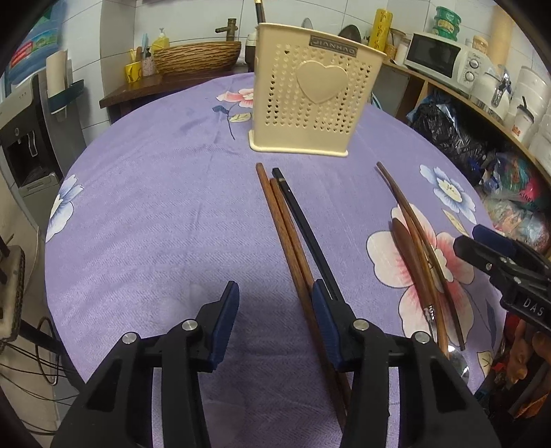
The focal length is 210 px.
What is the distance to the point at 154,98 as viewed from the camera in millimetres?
600

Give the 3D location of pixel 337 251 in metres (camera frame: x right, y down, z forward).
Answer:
(0.049, 0.016, 0.165)

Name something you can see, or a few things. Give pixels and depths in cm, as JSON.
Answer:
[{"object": "purple cloth", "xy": [155, 224], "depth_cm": 15.5}, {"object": "cream holder", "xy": [312, 103], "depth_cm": 20.0}]

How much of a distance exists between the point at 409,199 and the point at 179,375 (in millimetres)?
283

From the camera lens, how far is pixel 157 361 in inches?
2.45

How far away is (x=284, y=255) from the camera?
15.6cm

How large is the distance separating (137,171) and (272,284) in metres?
0.19

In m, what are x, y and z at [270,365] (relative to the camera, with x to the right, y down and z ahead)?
(-0.003, 0.078, 0.106)

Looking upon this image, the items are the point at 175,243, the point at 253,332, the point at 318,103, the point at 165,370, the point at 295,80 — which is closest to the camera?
the point at 165,370

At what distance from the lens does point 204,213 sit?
0.559 feet

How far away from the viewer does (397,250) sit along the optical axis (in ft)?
0.57

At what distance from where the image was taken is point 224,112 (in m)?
0.32

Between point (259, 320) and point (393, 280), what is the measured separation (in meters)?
0.11

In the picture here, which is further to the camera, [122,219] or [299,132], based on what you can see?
[299,132]

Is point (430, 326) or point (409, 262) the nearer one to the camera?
point (430, 326)

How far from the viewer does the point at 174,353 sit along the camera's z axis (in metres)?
0.06

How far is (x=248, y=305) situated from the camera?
0.13 m

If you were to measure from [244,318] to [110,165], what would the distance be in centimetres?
24.9
